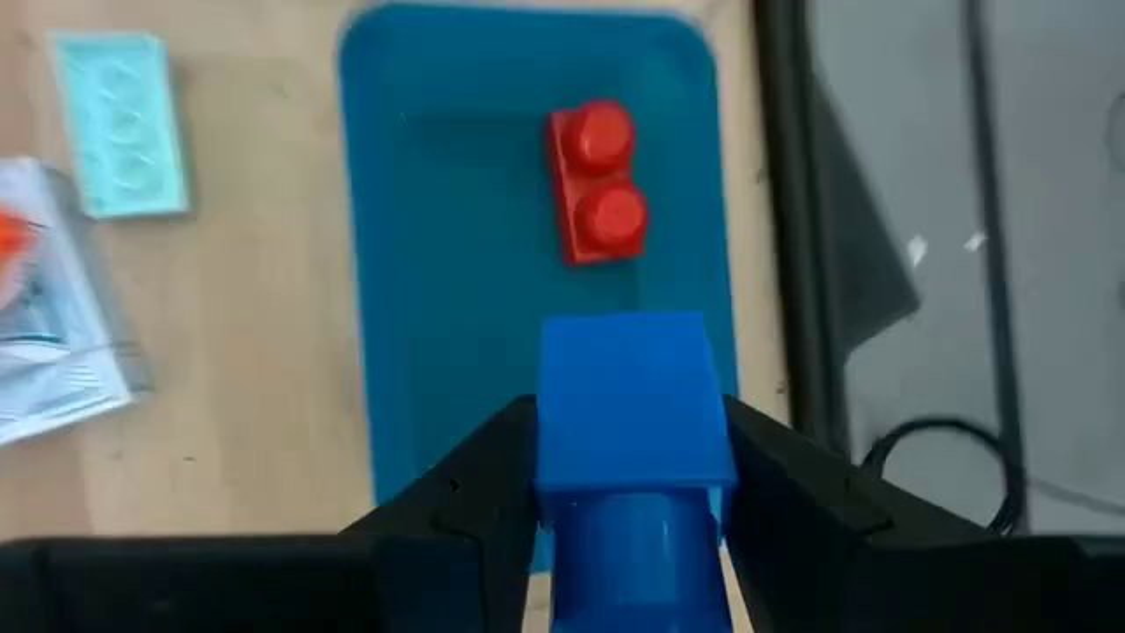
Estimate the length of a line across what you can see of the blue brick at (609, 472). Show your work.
True size ≈ 2.8 cm
Edge pixels: (537, 472), (733, 472)
Size in pixels = 733 - 537 = 196 px
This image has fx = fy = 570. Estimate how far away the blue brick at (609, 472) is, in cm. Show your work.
Depth = focal length · true size / size in pixels = 570 · 2.8 / 196 = 8.1 cm
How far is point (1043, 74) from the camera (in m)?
1.37
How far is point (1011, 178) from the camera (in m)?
1.34
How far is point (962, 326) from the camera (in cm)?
129.4
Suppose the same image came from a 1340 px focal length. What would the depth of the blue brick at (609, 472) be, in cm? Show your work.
Depth = focal length · true size / size in pixels = 1340 · 2.8 / 196 = 19.1 cm
